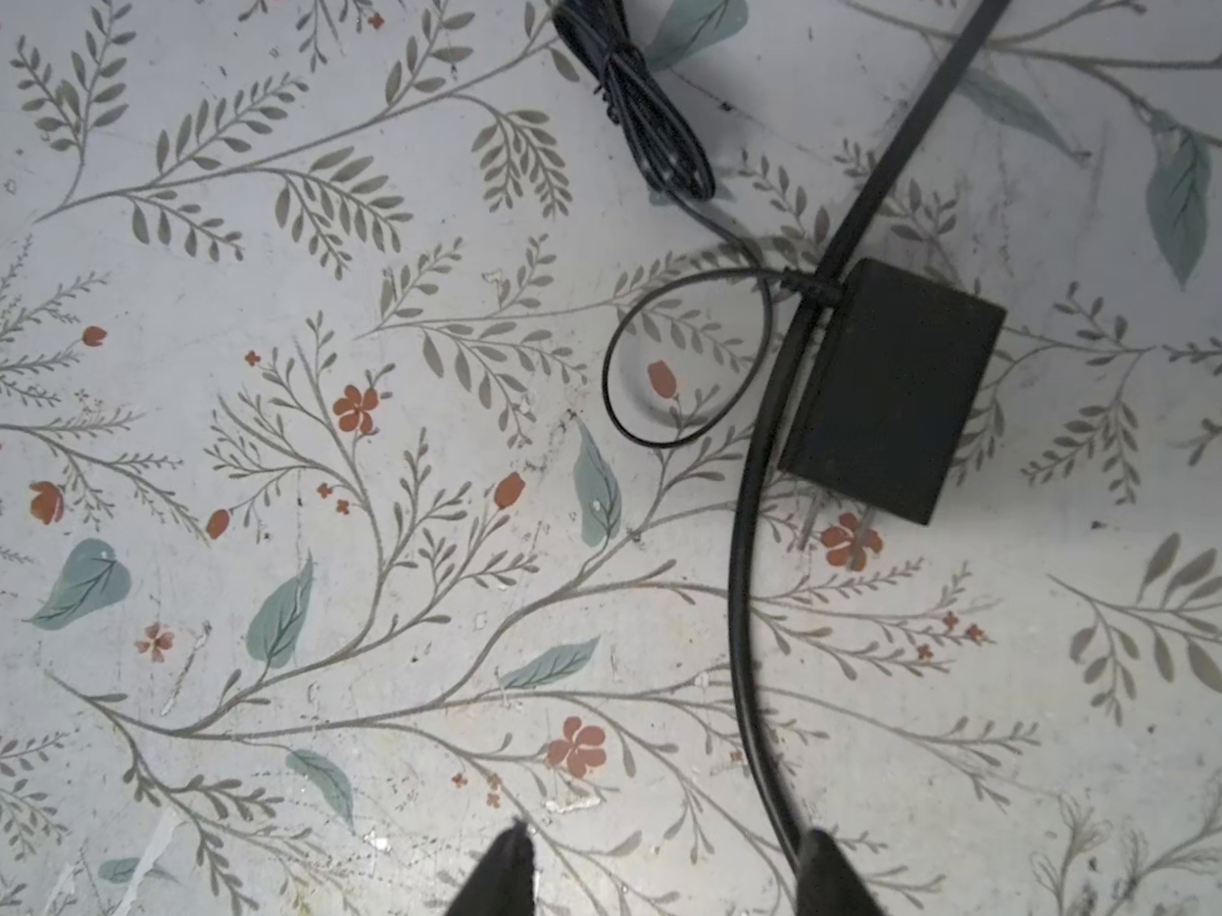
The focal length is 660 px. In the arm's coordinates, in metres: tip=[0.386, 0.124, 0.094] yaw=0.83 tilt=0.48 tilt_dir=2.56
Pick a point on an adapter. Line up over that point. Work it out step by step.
Adapter: pixel (910, 335)
Going straight down, the gripper lands at: (683, 691)
Gap right in the picture ≈ 0.053 m
Gap up in the picture ≈ 0.083 m
Picture right, in the arm's axes = (cos(yaw), sin(yaw)) = (cos(0.83), sin(0.83)) = (0.675, 0.738)
Picture up, in the arm's axes = (-sin(yaw), cos(yaw)) = (-0.738, 0.675)
Move = gap right · picture right + gap up · picture up = 0.053 · (0.675, 0.738) + 0.083 · (-0.738, 0.675) = (-0.025, 0.095) m
Goal = tip + move = (0.386, 0.124) + (-0.025, 0.095) = (0.361, 0.219) m
Distance to move = √((-0.025)² + 0.095²) = 0.098 m
Lined up before the move (within 0.02 m)? 0.098 ≥ 0.02, so no
